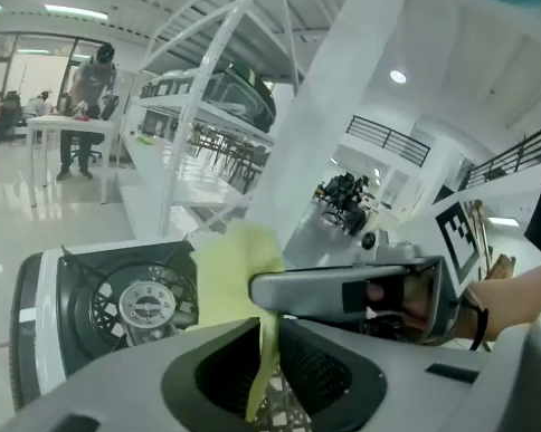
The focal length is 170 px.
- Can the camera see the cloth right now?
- Yes.
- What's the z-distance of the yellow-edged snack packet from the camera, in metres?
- Not in the image.
